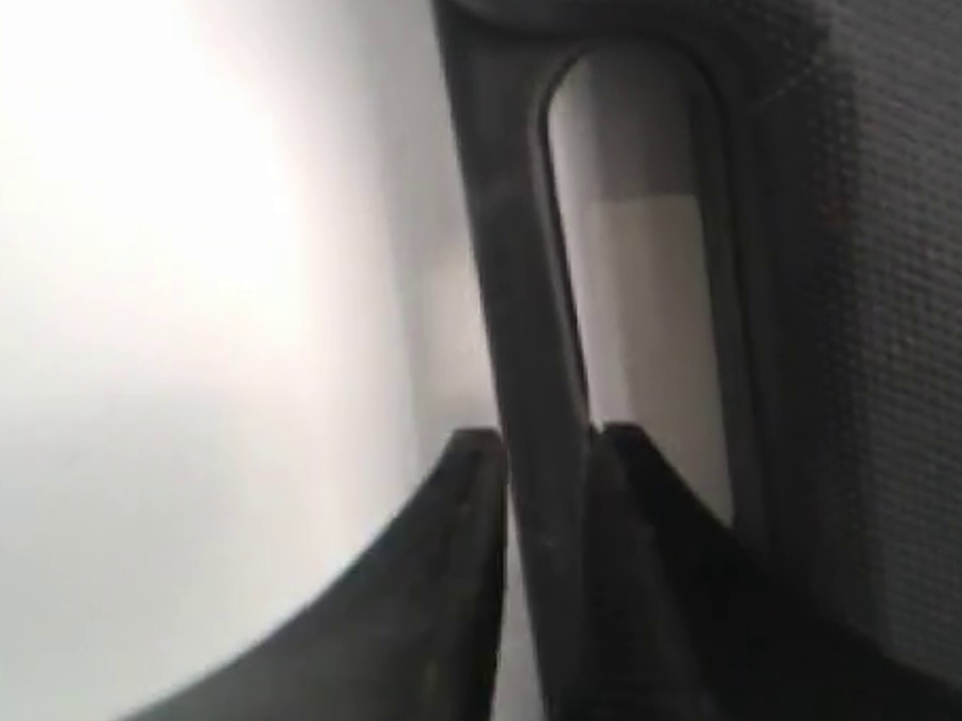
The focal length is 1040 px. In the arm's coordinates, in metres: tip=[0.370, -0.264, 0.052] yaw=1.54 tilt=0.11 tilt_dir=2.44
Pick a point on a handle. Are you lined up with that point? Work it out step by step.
Handle: pixel (512, 231)
Spot straight below the gripper: (537, 440)
Error right in the image ≈ -0.004 m
Error up in the image ≈ 0.030 m
Image right, in the arm's axes = (cos(yaw), sin(yaw)) = (cos(1.54), sin(1.54)) = (0.031, 1.000)
Image up, in the arm's axes = (-sin(yaw), cos(yaw)) = (-1.000, 0.031)
Move = error right * image right + error up * image up = -0.004 * (0.031, 1.000) + 0.030 * (-1.000, 0.031) = (-0.030, -0.003) m
New position = tip + move = (0.370, -0.264) + (-0.030, -0.003) = (0.340, -0.267) m
Length of the move = sqrt((-0.030)^2 + (-0.003)^2) = 0.030 m
Lined up (within 0.02 m)? 0.030 >= 0.02, so no
